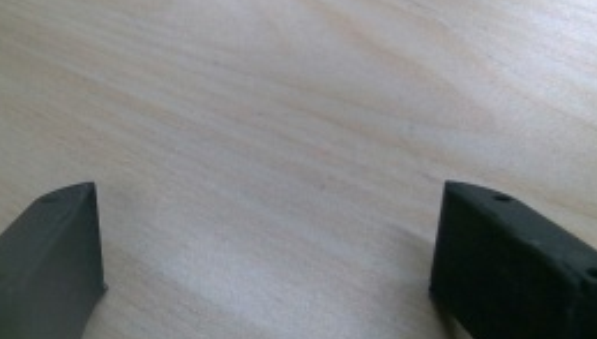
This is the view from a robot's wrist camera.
The camera is separated from the bench near (x=335, y=81) by 14.1cm.
The estimated depth of the spot at pixel (x=54, y=268) from the camera is 6.6cm.
Out of the spot at pixel (x=257, y=229) and the spot at pixel (x=595, y=144), the one further from the camera is the spot at pixel (x=595, y=144).
From the lens, the spot at pixel (x=174, y=208) is about 11.6cm away.
Out of the spot at pixel (x=524, y=77) and the spot at pixel (x=58, y=183), closest to the camera is the spot at pixel (x=58, y=183).
The vector from the spot at pixel (x=174, y=208) to the bench near (x=335, y=81) has a length of 5.7cm.
The spot at pixel (x=208, y=257) lies at roughly 11.1cm from the camera.
As the crow flies, the spot at pixel (x=524, y=77) to the spot at pixel (x=58, y=183) is 12.9cm.
